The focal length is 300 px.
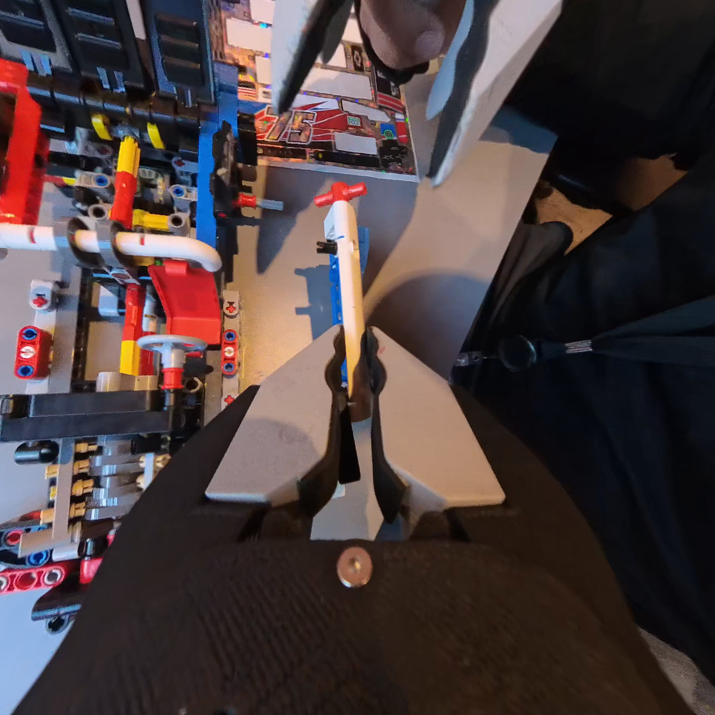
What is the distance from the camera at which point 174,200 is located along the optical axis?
0.503 ft

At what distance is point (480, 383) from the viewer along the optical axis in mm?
289

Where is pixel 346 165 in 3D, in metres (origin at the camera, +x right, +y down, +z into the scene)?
(-0.008, -0.137, 0.213)

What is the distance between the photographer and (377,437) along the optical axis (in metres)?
0.078

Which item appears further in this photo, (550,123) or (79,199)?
(550,123)

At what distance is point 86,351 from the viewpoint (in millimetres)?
150

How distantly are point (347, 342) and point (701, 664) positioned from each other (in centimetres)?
27.6

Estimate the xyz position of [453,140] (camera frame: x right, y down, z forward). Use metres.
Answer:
(0.031, -0.071, 0.098)

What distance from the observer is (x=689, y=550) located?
16.2 centimetres

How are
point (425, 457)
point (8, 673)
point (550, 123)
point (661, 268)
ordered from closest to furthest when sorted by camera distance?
point (425, 457), point (8, 673), point (661, 268), point (550, 123)

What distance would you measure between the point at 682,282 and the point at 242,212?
0.903 ft

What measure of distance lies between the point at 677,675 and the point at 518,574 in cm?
40.5

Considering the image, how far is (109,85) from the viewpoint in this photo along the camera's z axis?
120mm

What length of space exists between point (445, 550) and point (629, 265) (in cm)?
26.0

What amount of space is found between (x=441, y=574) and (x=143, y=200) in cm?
19.1

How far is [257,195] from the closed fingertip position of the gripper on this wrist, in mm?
116

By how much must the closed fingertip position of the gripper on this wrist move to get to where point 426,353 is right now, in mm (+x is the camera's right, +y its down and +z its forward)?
(48, 12, 55)

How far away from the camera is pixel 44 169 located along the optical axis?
12.2 centimetres

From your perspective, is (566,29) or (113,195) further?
(566,29)

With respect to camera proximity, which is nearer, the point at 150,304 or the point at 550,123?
the point at 150,304

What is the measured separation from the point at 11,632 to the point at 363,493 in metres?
0.163

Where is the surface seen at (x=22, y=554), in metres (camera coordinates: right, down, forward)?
(-0.116, 0.068, 0.104)

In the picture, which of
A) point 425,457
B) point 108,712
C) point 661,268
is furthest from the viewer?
point 661,268

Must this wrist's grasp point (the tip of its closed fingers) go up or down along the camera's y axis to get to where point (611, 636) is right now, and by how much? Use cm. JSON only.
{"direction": "down", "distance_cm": 5.7}

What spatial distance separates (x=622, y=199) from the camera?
1.050 ft

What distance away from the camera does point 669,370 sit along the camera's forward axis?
17.6 centimetres

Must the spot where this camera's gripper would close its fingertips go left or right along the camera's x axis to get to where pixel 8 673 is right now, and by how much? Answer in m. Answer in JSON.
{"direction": "left", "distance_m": 0.146}
